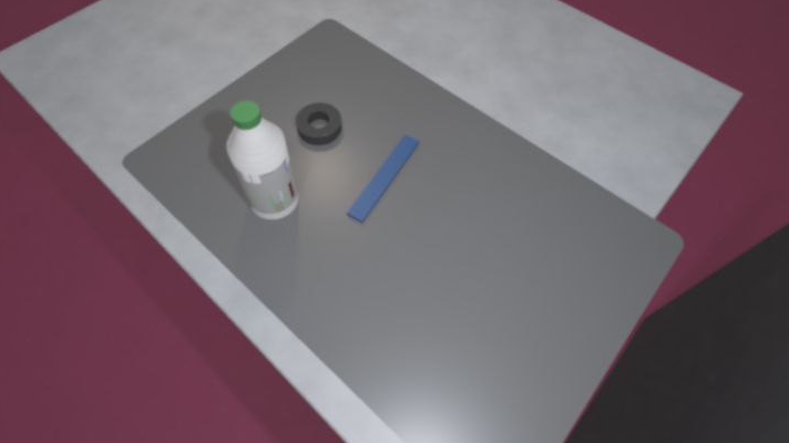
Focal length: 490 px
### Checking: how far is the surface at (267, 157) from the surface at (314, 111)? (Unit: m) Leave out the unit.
0.20

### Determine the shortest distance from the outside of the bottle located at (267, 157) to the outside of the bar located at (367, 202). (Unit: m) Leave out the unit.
0.07

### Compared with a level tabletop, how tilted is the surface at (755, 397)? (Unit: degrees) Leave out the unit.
90

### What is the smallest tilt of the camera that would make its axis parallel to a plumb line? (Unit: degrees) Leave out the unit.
29

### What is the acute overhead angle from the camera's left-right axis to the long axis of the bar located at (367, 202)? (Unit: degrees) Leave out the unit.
60

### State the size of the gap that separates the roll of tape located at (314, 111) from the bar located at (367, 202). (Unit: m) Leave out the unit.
0.08

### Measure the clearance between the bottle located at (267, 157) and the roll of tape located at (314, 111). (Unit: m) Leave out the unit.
0.07

